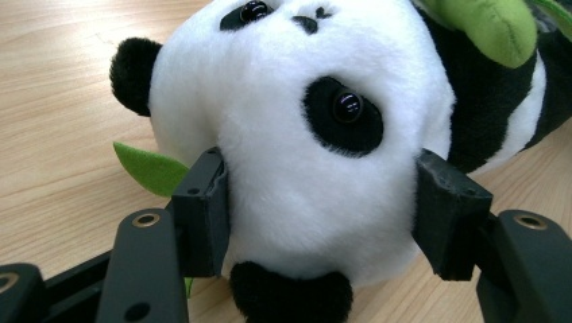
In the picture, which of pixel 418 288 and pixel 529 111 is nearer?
pixel 529 111

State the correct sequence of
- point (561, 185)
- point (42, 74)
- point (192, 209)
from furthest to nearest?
point (561, 185) > point (42, 74) > point (192, 209)

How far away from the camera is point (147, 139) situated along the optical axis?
0.174 metres

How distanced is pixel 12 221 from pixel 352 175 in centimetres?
15.3

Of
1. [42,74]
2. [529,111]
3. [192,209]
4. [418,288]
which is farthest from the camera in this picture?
[42,74]

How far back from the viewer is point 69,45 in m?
0.207

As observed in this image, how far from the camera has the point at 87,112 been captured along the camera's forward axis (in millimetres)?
175

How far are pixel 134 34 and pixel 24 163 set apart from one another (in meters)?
0.131

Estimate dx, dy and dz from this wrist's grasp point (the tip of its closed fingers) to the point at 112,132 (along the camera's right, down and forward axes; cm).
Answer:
(-11.2, -1.9, 5.9)

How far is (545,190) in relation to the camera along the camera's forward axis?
227 millimetres

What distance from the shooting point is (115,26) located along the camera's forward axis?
23.1 cm

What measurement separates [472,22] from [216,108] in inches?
3.45

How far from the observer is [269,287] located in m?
0.080

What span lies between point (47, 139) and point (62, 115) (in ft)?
0.063

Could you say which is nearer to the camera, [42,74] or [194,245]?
[194,245]

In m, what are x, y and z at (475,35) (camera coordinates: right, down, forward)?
(0.062, -0.042, 0.095)

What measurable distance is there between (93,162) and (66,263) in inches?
2.15

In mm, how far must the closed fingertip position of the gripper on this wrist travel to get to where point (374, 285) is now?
82

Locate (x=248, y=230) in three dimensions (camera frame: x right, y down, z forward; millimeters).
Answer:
(-11, 20, 84)

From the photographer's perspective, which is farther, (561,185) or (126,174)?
(561,185)

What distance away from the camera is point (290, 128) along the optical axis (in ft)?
0.256

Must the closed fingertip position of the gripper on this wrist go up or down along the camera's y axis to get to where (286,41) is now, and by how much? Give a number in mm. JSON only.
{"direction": "up", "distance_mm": 37}

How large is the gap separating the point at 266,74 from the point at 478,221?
6.3cm

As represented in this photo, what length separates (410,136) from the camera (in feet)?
0.261

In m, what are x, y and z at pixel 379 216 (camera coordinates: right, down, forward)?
(0.026, 0.015, 0.080)

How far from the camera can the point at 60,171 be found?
0.150 metres

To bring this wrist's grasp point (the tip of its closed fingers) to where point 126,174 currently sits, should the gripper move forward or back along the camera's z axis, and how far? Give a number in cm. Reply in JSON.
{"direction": "forward", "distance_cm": 4.5}
